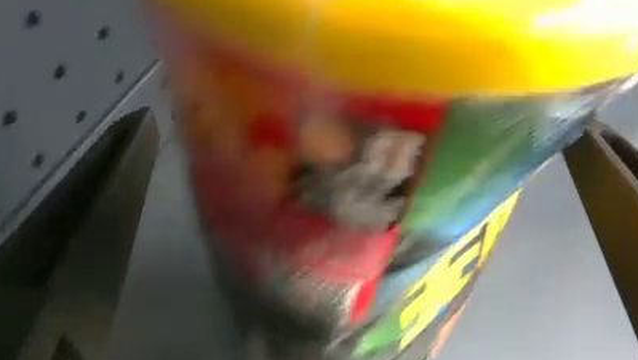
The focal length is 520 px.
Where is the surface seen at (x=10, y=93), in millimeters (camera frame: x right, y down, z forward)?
(-110, -31, 187)

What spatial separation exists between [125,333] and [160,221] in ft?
0.181

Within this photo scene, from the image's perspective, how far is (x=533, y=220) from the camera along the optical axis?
0.269 m

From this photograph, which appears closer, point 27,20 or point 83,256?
point 83,256

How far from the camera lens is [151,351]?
0.745 feet

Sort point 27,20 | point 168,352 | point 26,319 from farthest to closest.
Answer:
point 168,352 > point 27,20 > point 26,319

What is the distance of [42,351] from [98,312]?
0.065 feet

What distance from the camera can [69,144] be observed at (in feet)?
0.729

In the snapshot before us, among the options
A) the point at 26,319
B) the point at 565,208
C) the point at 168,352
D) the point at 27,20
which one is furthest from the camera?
the point at 565,208

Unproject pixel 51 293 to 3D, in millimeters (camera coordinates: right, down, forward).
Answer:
(-39, 16, 78)

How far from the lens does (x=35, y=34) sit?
0.620 ft

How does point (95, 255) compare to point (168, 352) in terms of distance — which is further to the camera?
point (168, 352)

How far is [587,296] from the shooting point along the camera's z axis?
0.245 meters

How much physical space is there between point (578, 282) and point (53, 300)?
0.235 metres

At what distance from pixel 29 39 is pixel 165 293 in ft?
0.393

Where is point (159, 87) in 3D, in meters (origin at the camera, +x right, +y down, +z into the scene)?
(-0.082, -0.047, 0.271)

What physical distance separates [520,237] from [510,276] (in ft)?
0.073

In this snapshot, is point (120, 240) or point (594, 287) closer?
point (120, 240)

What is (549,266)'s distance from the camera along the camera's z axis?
25.3 centimetres

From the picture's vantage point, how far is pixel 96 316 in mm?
94

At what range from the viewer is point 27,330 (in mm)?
73

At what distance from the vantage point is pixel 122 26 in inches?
9.14
